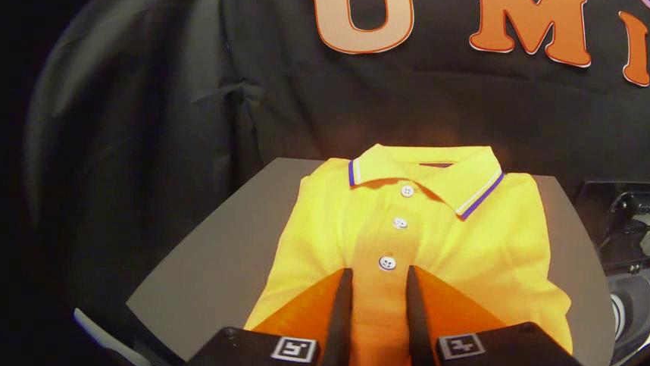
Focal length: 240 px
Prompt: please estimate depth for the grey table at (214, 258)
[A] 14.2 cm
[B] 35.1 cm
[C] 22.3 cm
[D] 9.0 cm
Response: [C] 22.3 cm

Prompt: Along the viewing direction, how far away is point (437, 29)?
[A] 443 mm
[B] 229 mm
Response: [A] 443 mm

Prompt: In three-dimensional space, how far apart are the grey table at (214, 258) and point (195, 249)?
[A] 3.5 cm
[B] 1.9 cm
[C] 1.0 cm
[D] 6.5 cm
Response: [A] 3.5 cm

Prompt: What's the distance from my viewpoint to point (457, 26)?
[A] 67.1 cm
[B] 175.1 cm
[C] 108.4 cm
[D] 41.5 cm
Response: [D] 41.5 cm

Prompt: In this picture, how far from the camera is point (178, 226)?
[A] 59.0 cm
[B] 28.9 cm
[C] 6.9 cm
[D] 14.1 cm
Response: [A] 59.0 cm

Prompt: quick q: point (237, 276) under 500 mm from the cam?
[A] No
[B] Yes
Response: [B] Yes

